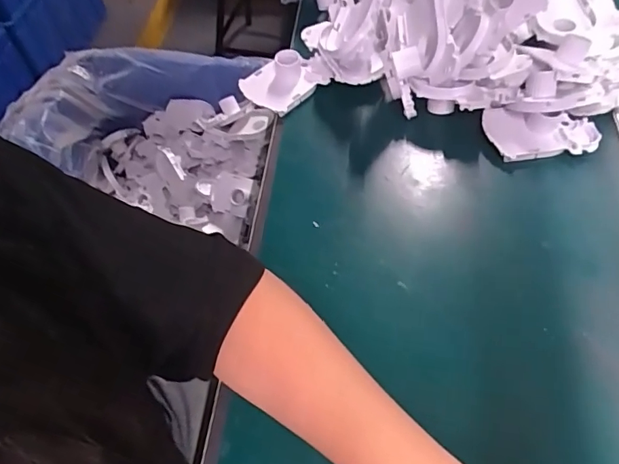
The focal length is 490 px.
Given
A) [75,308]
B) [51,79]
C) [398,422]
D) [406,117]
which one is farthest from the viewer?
[51,79]

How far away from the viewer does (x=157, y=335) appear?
28.9 cm

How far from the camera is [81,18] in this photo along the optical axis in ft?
4.957

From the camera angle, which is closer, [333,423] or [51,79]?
[333,423]

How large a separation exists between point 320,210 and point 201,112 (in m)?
0.482

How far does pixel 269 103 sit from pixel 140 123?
44.9 centimetres

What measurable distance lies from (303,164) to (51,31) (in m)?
1.242

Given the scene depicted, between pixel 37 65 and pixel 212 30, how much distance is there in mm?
575

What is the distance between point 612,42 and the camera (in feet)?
1.651

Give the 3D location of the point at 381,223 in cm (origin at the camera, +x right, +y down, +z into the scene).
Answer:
(6.6, -0.8, 45.0)

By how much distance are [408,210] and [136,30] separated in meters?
1.525

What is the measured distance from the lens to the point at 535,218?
42.9 centimetres

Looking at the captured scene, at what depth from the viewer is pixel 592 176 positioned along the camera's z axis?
1.490 feet

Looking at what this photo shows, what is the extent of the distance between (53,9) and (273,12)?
26.98 inches

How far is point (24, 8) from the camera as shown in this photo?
128.8 centimetres

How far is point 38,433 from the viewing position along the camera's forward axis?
0.203 metres

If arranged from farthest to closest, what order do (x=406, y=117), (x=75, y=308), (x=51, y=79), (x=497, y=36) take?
(x=51, y=79) > (x=406, y=117) > (x=497, y=36) > (x=75, y=308)

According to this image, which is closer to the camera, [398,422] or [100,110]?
[398,422]

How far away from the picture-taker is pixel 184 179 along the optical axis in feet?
2.691

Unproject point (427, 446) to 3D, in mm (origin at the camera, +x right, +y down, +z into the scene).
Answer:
(65, 117, 268)

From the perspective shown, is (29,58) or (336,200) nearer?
(336,200)

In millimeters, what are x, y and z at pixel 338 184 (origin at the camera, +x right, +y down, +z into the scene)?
(28, -45, 469)

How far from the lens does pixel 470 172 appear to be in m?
0.475
